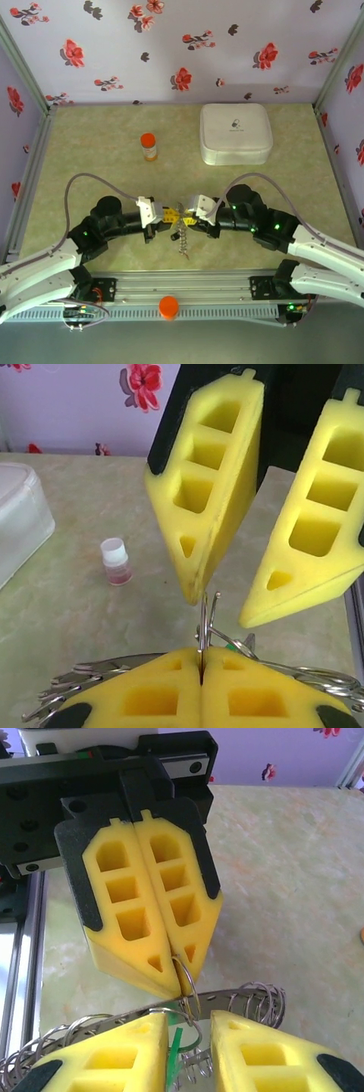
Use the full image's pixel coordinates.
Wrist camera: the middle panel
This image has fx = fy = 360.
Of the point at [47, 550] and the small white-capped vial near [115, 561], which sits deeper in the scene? the point at [47, 550]
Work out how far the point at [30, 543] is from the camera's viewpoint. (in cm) about 47.3 centimetres
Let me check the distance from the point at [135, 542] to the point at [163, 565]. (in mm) about 65 millimetres
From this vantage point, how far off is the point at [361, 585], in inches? about 15.3 inches
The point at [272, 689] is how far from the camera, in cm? about 7.1 centimetres
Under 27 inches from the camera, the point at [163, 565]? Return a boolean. true
